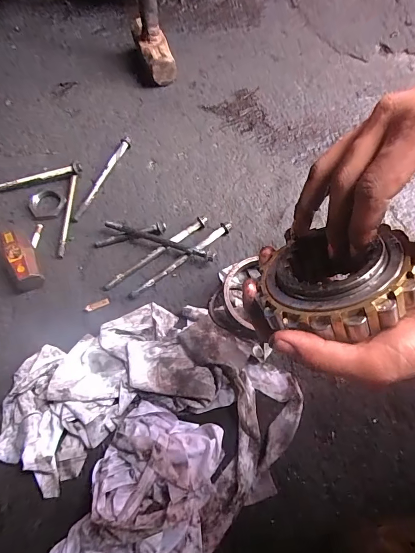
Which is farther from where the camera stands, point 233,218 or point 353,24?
point 353,24

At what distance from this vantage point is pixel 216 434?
1.441 feet

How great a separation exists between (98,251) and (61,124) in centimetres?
30.7

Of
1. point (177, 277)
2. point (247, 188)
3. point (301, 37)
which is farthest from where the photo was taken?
point (301, 37)

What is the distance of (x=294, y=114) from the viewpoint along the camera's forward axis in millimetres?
693

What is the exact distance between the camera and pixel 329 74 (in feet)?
2.402

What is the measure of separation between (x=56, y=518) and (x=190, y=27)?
39.28 inches

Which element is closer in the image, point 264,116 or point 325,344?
point 325,344

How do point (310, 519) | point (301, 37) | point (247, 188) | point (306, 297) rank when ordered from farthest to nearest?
point (301, 37), point (247, 188), point (310, 519), point (306, 297)

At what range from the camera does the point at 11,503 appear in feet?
1.399

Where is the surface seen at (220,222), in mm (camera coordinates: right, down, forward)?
(25, -94, 596)

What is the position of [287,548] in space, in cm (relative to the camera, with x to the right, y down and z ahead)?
(9.3, 31.3, 37.8)

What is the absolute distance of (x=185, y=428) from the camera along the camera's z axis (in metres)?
0.449

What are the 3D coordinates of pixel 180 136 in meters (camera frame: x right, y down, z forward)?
(-0.052, -0.279, 0.689)

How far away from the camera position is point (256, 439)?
0.435 meters

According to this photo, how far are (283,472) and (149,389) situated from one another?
0.204 m

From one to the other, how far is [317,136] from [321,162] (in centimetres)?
49.0

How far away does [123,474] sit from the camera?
0.404 meters

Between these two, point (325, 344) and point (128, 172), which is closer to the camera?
point (325, 344)

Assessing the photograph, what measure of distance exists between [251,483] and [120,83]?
2.604 feet

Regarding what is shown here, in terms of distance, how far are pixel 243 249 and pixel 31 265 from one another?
0.332 metres

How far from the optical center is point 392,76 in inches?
28.21

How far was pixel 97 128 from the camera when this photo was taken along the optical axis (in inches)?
27.79
